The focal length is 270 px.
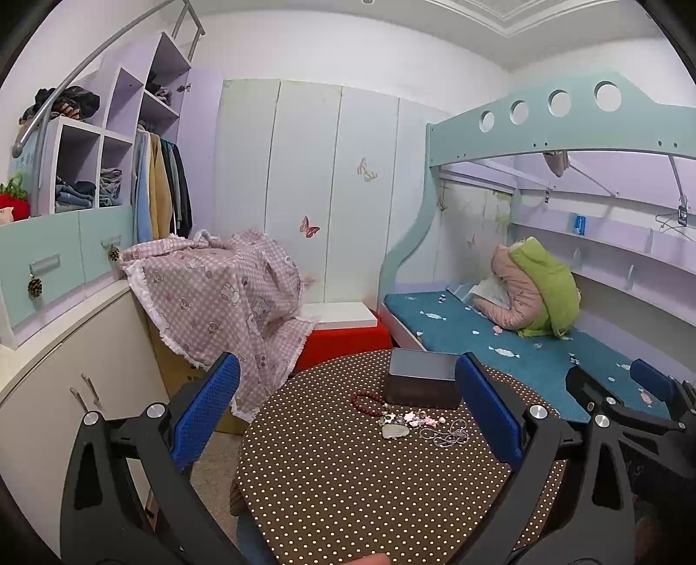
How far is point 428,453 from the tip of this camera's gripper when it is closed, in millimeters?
319

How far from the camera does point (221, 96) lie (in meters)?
1.224

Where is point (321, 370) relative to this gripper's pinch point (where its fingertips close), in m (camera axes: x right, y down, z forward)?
(-0.055, 0.155, 0.402)

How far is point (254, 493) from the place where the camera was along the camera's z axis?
236 millimetres

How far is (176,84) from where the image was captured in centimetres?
103.7

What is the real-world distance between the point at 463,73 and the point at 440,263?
1598mm

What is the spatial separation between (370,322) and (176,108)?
1778mm

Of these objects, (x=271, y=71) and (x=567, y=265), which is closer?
(x=271, y=71)

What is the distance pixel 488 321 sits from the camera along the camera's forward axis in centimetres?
147.5

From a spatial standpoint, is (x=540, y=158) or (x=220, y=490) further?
(x=540, y=158)

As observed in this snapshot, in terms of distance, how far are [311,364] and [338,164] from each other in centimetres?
120.7

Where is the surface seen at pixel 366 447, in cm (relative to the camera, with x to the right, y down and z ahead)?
(2.6, 24.9, 34.2)

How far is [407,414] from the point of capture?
40.3cm

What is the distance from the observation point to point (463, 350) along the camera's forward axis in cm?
115.1

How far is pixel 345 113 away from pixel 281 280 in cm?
111.0

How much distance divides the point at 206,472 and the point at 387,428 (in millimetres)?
1021

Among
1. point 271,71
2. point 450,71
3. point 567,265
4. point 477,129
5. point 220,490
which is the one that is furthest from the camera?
point 450,71

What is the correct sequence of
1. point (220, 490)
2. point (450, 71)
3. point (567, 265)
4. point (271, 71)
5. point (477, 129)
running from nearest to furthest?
1. point (220, 490)
2. point (477, 129)
3. point (271, 71)
4. point (567, 265)
5. point (450, 71)

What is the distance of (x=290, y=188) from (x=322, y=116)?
506mm

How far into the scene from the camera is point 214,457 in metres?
0.909

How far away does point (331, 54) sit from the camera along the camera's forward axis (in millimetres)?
1301

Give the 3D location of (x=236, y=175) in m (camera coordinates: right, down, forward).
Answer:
(-0.669, -0.626, 1.411)

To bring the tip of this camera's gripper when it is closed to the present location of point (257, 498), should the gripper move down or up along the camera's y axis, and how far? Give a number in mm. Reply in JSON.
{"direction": "down", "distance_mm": 233}

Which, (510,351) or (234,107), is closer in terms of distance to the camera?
(510,351)

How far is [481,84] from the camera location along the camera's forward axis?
1.562 meters

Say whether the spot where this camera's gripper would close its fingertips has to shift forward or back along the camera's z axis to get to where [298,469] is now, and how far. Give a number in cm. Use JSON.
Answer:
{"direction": "forward", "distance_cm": 15.9}

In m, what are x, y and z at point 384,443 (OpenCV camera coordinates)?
(0.055, 0.249, 0.350)
